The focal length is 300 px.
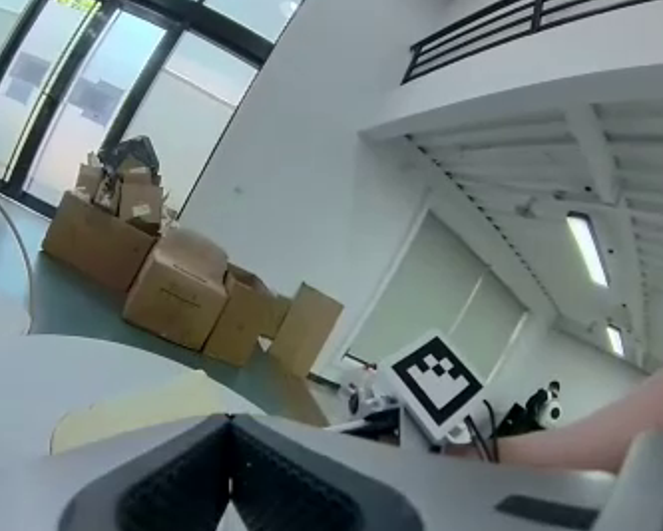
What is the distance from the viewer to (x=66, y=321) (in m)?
1.17

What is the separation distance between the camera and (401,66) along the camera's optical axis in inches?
125.87

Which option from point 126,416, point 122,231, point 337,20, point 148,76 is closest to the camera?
point 126,416

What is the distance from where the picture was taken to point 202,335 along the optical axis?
179.6cm

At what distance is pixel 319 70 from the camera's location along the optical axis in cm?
284.4

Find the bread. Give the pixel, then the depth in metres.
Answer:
[146,410], 0.185 metres

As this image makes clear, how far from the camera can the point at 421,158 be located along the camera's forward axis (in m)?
3.51

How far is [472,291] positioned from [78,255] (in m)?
4.80

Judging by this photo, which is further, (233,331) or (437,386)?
(233,331)

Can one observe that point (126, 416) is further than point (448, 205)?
No

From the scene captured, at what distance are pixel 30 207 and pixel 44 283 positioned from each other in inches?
62.11

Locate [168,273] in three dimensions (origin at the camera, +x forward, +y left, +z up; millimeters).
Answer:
(1595, 953, -47)

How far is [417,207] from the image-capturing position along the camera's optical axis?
11.979 ft

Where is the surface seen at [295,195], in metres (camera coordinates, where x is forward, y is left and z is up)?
(2.968, 0.333, 0.692)

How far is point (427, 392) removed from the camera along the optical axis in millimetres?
206

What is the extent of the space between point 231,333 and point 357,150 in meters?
2.29

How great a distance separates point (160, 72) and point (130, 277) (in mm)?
2160

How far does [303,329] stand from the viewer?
307.6 cm
